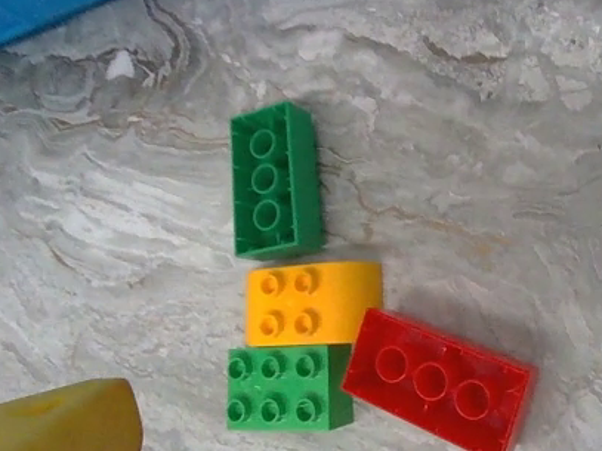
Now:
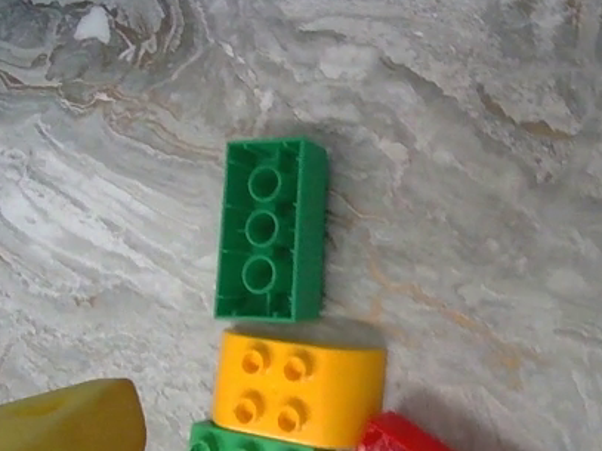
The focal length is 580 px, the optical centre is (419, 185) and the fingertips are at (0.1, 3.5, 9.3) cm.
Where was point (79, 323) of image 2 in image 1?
[134, 302]
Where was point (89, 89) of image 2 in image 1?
[122, 115]
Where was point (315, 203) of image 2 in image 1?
[305, 153]
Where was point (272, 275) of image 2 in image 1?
[277, 213]
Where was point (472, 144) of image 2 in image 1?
[426, 83]
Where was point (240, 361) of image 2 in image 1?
[260, 286]
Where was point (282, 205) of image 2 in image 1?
[279, 159]
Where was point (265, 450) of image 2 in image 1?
[288, 354]
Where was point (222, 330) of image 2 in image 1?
[246, 275]
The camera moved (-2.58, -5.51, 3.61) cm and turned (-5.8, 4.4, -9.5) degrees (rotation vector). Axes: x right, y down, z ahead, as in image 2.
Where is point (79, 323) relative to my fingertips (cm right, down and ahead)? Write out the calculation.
In image 1: (134, 302)
Lens distortion: small
Without the rotation = (134, 302) rotated by (5.8, -4.4, 9.5) degrees = (69, 192)
Parallax in y = 192 - 323 = -131 px
Pixels from centre = 192 - 185 = 7 px
Depth = (focal length * move down - pixels from centre * move ahead) / parallax = (580 * (-5.51) - 7 * 3.61) / (-131) = (-3195.8 - 25.27) / (-131) = -3221.07 / (-131) = 24.6 cm
Right of the camera ≈ -14.6 cm
Down from the camera ≈ 5.9 cm
From the fingertips = (right, down, depth) - fingertips = (-14.6, 5.9, 24.6) - (0.1, 3.5, 9.3) = (-14.7, 2.4, 15.3) cm
Is that point where the fingertips would close? no
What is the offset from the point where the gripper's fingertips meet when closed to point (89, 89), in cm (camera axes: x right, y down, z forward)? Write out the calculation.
In image 1: (122, 115)
Lens distortion: small
Without the rotation = (122, 115) rotated by (5.8, -4.4, 9.5) degrees = (78, -5)
Parallax in y = -5 - 89 = -94 px
Pixels from centre = -5 - 185 = -190 px
Depth = (focal length * move down - pixels from centre * move ahead) / parallax = (580 * (-5.51) - (-190) * 3.61) / (-94) = (-3195.8 - (-685.9)) / (-94) = -2509.9 / (-94) = 26.7 cm
Right of the camera ≈ -15.4 cm
Down from the camera ≈ -4.5 cm
From the fingertips = (right, down, depth) - fingertips = (-15.4, -4.5, 26.7) - (0.1, 3.5, 9.3) = (-15.5, -8.0, 17.4) cm
Is that point where the fingertips would close? no
